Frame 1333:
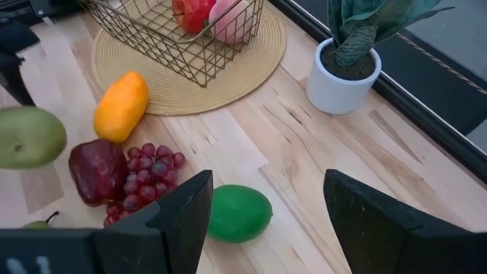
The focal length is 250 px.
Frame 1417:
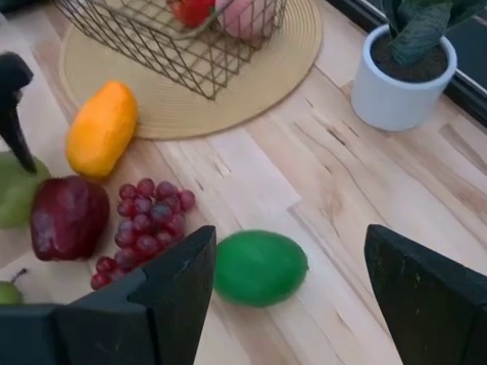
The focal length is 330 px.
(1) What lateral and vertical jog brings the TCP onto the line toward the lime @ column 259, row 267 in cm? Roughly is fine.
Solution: That's 1 centimeter to the left and 10 centimeters down.
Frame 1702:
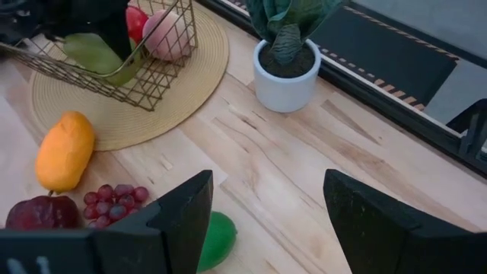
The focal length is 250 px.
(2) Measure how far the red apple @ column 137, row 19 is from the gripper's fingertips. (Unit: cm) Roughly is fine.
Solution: 43 centimeters, roughly.
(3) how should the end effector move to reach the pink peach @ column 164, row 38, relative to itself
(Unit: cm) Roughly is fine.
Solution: About 13 centimeters to the left, 7 centimeters up and 29 centimeters forward.
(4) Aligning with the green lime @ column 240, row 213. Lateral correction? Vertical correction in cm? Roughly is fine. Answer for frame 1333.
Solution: Correction is 2 centimeters to the left and 11 centimeters down.
